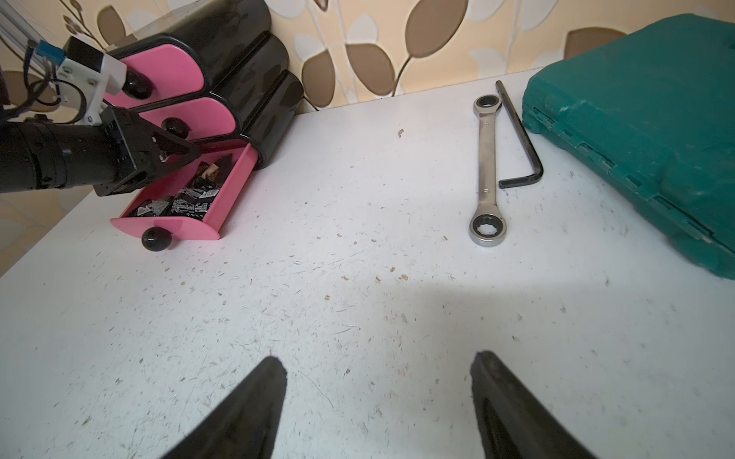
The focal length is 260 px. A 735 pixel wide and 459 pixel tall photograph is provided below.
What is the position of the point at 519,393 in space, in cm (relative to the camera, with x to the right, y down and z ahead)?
(4.1, 4.4, 7.2)

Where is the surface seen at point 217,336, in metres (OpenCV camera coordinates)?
(-0.160, 0.107, 0.263)

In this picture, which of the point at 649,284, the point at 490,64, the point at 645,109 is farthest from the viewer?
the point at 490,64

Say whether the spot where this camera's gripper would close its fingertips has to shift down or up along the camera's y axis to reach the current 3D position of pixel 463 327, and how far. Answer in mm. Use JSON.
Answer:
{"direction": "down", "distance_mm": 27}

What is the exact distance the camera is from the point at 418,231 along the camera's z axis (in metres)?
0.276

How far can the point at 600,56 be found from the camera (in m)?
0.279

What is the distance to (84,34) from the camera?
492 millimetres

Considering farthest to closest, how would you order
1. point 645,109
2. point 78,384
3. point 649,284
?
point 78,384 → point 645,109 → point 649,284

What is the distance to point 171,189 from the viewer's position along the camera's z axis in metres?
0.418

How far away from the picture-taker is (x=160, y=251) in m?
0.373

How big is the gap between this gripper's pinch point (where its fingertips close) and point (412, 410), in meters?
0.120

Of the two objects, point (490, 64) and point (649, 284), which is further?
point (490, 64)

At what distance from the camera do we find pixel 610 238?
219 mm

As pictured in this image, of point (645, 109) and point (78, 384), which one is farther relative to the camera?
point (78, 384)

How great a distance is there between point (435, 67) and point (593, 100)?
0.245 metres

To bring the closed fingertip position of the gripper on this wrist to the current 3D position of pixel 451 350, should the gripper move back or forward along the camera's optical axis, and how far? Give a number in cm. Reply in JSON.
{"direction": "forward", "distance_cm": 10.6}

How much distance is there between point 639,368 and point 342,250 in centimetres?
24.9

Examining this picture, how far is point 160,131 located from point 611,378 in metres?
0.491

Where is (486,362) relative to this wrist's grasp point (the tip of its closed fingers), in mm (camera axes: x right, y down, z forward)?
(37, -8, -9)

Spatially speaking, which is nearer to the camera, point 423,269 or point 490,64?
point 423,269

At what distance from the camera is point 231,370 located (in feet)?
0.781

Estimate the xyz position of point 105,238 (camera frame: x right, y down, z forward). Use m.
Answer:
(-0.451, 0.021, 0.432)

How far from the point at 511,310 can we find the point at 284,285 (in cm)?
22.1

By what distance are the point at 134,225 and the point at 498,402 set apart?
47.7 centimetres

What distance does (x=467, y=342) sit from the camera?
20.2cm

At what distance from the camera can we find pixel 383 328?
225mm

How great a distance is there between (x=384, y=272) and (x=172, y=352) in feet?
0.769
